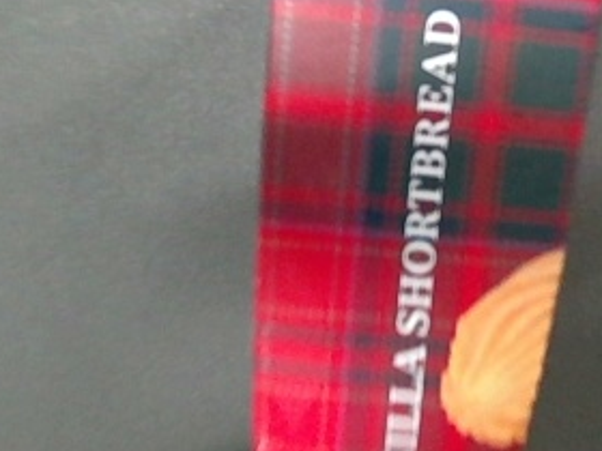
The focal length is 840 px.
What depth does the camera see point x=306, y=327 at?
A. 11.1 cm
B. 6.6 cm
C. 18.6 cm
A.
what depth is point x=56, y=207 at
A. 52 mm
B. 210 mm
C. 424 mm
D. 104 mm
B.
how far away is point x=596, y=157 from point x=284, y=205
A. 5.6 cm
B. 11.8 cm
B.
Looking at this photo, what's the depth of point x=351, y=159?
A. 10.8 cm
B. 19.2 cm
A.
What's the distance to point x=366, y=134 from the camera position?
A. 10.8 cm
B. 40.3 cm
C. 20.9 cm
A.
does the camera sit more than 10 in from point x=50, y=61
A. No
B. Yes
A.
